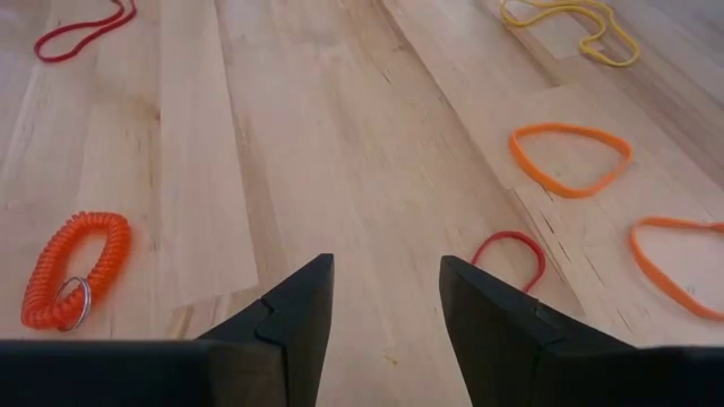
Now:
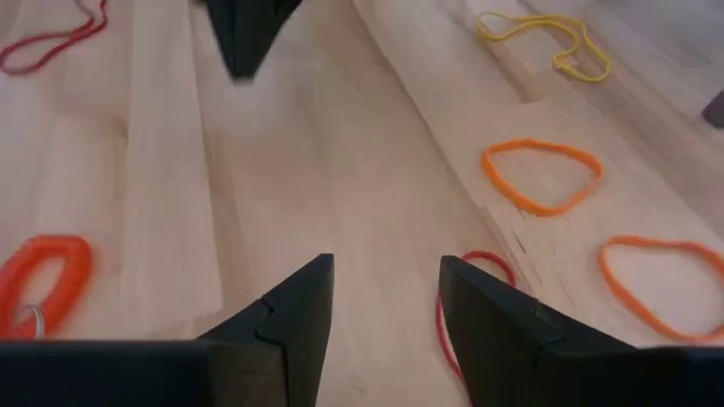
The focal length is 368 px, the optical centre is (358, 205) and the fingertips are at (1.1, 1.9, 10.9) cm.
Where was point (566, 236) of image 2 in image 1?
[595, 218]
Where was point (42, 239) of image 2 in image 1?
[85, 216]
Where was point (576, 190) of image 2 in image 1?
[604, 173]
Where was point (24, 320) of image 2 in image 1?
[71, 291]
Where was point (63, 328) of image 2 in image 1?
[108, 299]
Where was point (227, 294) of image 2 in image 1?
[262, 271]
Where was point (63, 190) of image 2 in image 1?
[102, 171]
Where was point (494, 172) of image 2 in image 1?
[522, 155]
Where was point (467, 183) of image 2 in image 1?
[494, 165]
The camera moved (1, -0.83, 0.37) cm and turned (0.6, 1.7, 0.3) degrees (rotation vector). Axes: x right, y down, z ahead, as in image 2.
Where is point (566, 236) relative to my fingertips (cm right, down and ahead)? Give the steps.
Match in image 1: (595, 218)
Lens distortion: small
With the camera's turn undone = (595, 218) rotated by (-0.6, -1.7, -0.3) degrees = (580, 220)
Disparity in y = 220 − 236 = -16 px
Pixels from centre = 220 − 205 = 15 px
Depth = (focal length × move down − pixels from centre × move ahead) ÷ disparity = (368 × (-0.83) − 15 × 0.37) ÷ (-16) = (-305.44 − 5.55) ÷ (-16) = -310.99 ÷ (-16) = 19.4 cm
Right of the camera = (x − centre x) × depth ÷ focal length = (566 − 358) × 19.4 ÷ 368 = 11.0 cm
Down from the camera = (y − centre y) × depth ÷ focal length = (236 − 205) × 19.4 ÷ 368 = 1.6 cm
From the fingertips = (right, down, depth) − fingertips = (11.0, 1.6, 19.4) − (1.1, 1.9, 10.9) = (9.9, -0.3, 8.5) cm
Between the fingers? no
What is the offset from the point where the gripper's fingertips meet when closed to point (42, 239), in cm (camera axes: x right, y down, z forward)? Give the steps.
Match in image 1: (85, 216)
Lens distortion: small
With the camera's turn undone = (85, 216) rotated by (-0.6, -1.7, -0.3) degrees = (68, 222)
Disparity in x = 68 − 42 = 26 px
Pixels from centre = 68 − 358 = -290 px
Depth = (focal length × move right − pixels from centre × move ahead) ÷ disparity = (368 × 1 − (-290) × 0.37) ÷ 26 = (368 − (-107.3)) ÷ 26 = 475.3 ÷ 26 = 18.3 cm
Right of the camera ≈ -15.9 cm
Down from the camera ≈ 1.7 cm
From the fingertips = (right, down, depth) − fingertips = (-15.9, 1.7, 18.3) − (1.1, 1.9, 10.9) = (-17.0, -0.2, 7.4) cm
Between the fingers? no
